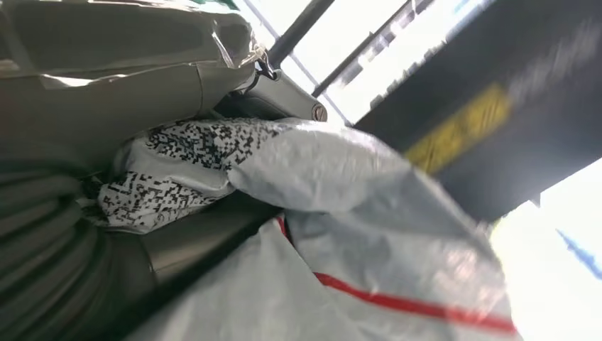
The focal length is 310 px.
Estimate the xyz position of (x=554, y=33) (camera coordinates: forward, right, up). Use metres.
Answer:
(0.208, 0.173, 0.096)

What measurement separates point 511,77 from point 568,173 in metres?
0.08

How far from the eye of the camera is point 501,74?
22.6 cm

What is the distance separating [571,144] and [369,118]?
0.15 metres

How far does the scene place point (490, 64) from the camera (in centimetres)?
22.8

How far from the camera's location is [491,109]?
0.761 ft

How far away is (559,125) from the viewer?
0.21 m

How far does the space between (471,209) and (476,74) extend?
106mm

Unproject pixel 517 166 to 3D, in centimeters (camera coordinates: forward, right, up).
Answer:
(22.9, 16.2, 0.5)

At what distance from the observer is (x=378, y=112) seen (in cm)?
27.3

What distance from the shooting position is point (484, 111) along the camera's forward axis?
9.21 inches

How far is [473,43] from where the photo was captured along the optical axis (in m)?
0.23

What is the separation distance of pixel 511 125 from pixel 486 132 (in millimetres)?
17

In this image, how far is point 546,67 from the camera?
0.21 metres

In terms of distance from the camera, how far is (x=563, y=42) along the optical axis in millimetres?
207

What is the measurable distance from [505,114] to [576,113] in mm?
42

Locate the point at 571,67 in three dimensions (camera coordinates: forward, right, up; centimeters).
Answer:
(20.7, 18.4, 7.3)
